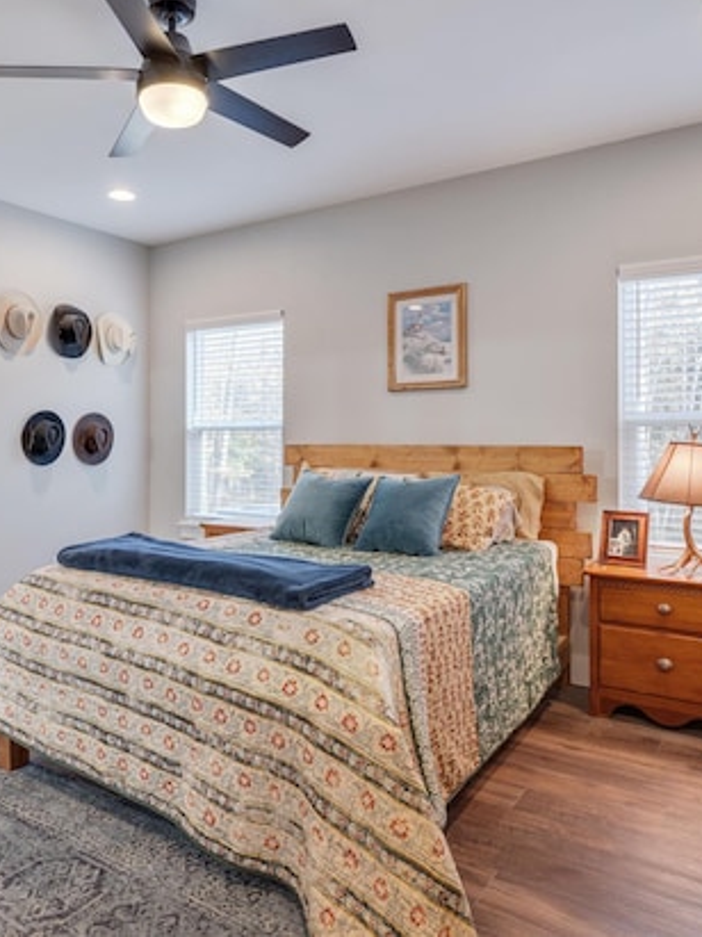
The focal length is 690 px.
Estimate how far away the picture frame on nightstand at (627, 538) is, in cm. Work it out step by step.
Edge pixels: (624, 510), (624, 565)
True size ≈ 25.6 cm
Size in pixels = 565 - 510 = 55 px
Distance from the camera = focal length * true size / size in pixels = 690 * 25.6 / 55 = 321.2 cm
